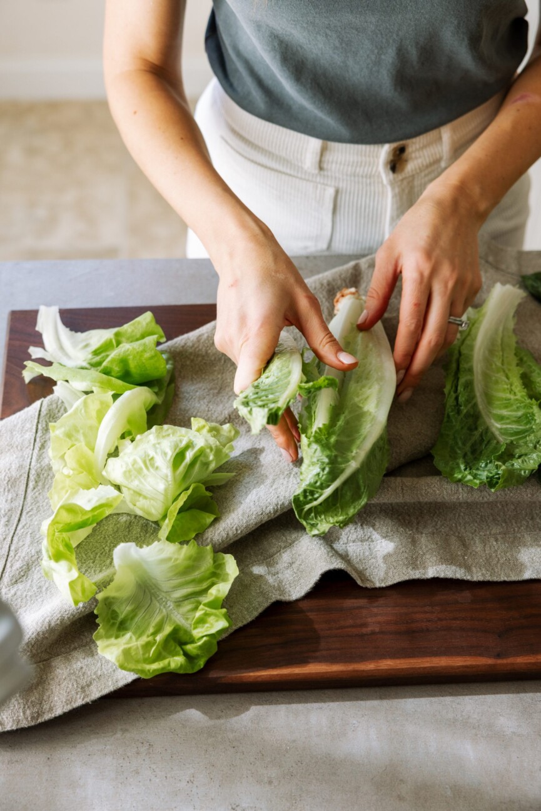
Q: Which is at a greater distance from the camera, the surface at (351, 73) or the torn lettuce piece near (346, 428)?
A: The farther one is the surface at (351, 73).
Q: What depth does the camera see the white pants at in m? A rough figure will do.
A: 1.16 m.
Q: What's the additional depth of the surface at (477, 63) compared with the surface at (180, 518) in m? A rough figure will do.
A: Just about 0.17 m.
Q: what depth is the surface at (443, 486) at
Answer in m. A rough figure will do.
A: Close to 0.95 m.
